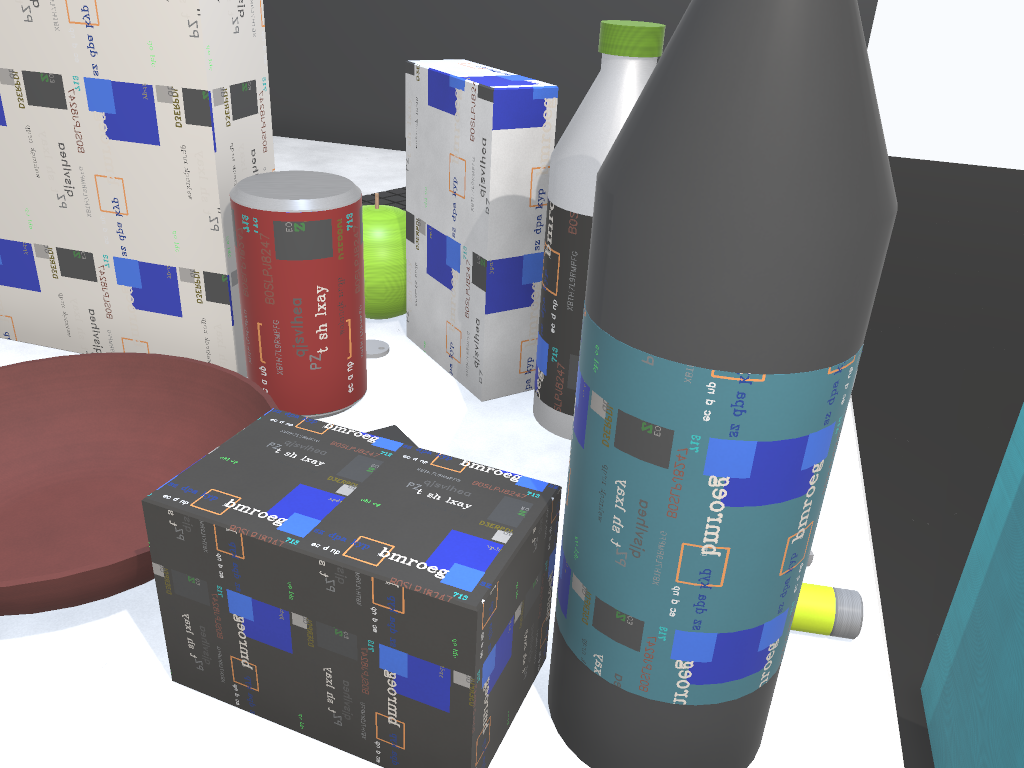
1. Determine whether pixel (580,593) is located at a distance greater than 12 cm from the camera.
Yes
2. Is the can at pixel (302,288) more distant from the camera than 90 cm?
No
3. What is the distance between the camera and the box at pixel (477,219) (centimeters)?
46.7 cm
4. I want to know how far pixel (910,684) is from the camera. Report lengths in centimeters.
123.0 cm
